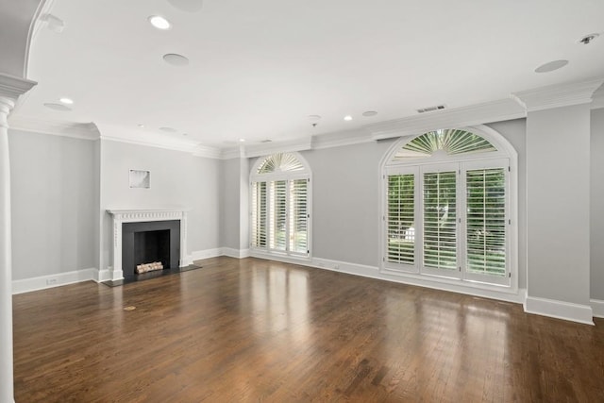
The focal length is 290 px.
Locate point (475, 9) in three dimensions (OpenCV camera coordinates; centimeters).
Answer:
(127, -140, 210)

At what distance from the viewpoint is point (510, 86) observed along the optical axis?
11.5 ft

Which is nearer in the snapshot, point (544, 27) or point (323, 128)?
point (544, 27)

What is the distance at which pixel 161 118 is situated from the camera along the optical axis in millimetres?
4727

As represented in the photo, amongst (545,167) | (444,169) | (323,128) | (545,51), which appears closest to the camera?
(545,51)

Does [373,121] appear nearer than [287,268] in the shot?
Yes

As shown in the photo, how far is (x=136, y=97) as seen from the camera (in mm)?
3787

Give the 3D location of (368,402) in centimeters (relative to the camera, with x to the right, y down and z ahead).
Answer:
(48, 145, 206)

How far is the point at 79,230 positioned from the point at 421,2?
6.17m

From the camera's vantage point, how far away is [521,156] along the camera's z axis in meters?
4.06

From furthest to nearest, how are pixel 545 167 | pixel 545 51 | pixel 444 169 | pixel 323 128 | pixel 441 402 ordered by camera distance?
pixel 323 128, pixel 444 169, pixel 545 167, pixel 545 51, pixel 441 402

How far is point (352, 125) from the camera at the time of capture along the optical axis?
5184 mm

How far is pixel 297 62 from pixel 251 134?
125 inches

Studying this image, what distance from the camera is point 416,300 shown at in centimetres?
420

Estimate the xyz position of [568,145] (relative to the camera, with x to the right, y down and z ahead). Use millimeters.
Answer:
(3296, -688, 3543)

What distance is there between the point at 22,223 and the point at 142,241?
188 centimetres

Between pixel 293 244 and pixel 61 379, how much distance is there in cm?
455

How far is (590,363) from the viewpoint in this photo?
8.47 feet

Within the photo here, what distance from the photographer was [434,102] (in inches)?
158

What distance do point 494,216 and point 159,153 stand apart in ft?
20.8

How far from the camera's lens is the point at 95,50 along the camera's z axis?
260 centimetres

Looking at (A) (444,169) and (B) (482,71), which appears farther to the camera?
(A) (444,169)

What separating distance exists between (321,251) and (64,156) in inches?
200
